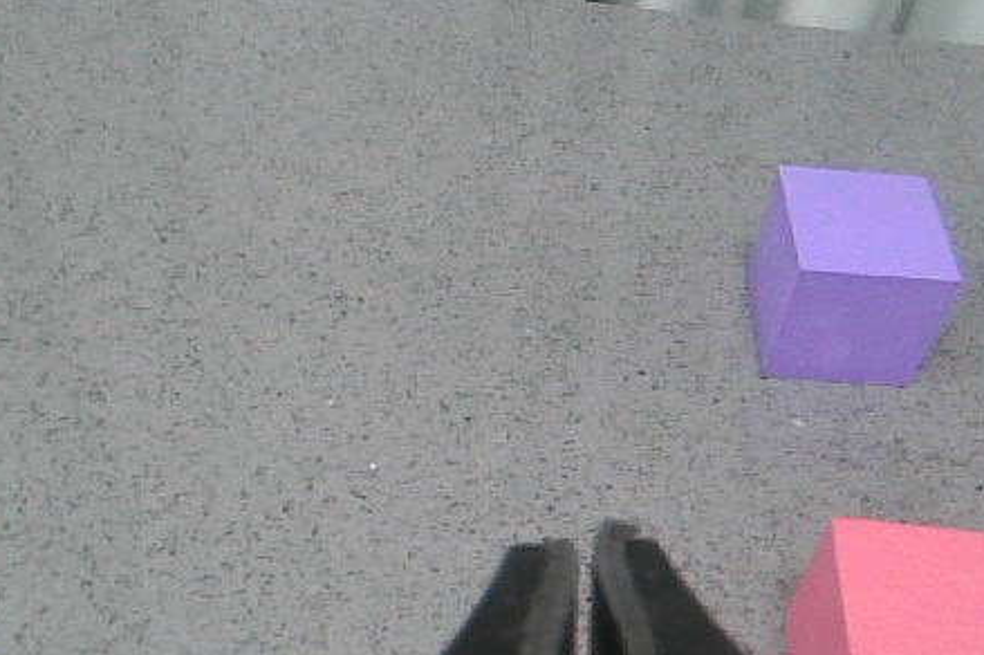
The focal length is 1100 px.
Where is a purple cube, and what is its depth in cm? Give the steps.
Pixel: (857, 279)
Endpoints: (847, 379), (864, 173)
Apparent size = sqrt((864 - 847)^2 + (379 - 173)^2) = 207 px
Physical size: about 8.2 cm
Depth = focal length * physical size / apparent size = 1100 * 8.2 / 207 = 43.6 cm
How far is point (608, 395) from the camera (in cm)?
42.7
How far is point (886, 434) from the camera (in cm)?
42.8
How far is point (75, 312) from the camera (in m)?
0.43
